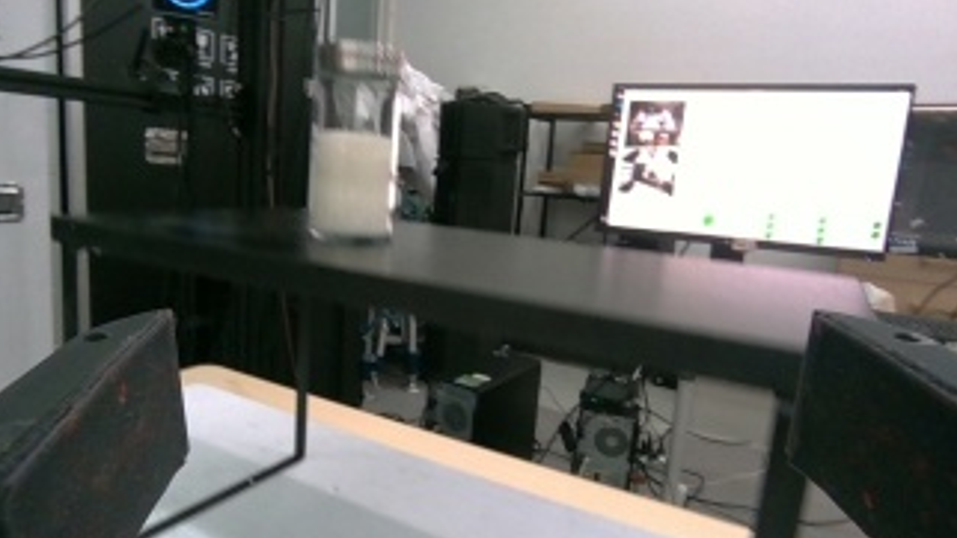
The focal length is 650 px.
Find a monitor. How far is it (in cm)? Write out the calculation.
Location: (747, 164)
Opposite edges: (756, 244), (758, 86)
Span in the image = sqrt((758 - 756)**2 + (244 - 86)**2) = 158 px
Physical span ~ 34.3 cm
Depth = focal length * physical span / span in the image = 650 * 34.3 / 158 = 141.1 cm
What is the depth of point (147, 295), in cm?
206.5
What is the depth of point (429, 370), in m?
2.673
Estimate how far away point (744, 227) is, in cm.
144.0
